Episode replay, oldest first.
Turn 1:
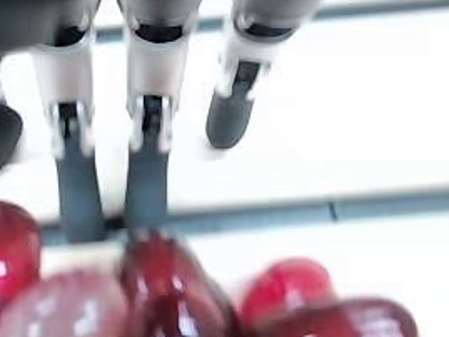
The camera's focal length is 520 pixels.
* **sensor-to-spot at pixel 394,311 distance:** 0.115 m
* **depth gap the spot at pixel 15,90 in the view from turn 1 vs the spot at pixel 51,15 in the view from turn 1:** 0.115 m
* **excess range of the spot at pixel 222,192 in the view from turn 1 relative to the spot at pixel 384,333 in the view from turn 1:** 0.068 m
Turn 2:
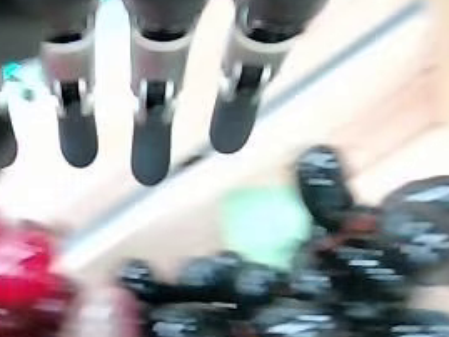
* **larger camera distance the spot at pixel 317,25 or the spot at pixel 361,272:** the spot at pixel 317,25
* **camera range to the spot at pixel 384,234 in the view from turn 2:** 0.199 m
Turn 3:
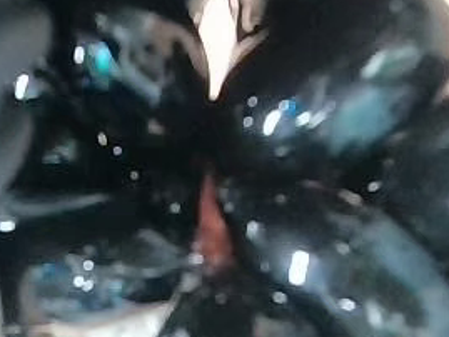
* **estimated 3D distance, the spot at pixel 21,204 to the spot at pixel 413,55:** 0.056 m
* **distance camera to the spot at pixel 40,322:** 0.077 m
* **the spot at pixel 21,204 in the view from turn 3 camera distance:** 0.075 m
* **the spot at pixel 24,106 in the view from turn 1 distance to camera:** 0.175 m
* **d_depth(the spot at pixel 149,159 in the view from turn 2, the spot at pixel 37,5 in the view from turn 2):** 0.108 m
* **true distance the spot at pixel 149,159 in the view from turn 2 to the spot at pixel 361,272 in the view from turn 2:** 0.084 m
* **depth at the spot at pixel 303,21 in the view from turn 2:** 0.121 m
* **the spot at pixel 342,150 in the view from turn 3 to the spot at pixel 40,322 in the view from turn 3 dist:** 0.051 m
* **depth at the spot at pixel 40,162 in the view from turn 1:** 0.164 m
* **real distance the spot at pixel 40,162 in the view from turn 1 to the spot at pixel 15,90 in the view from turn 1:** 0.031 m
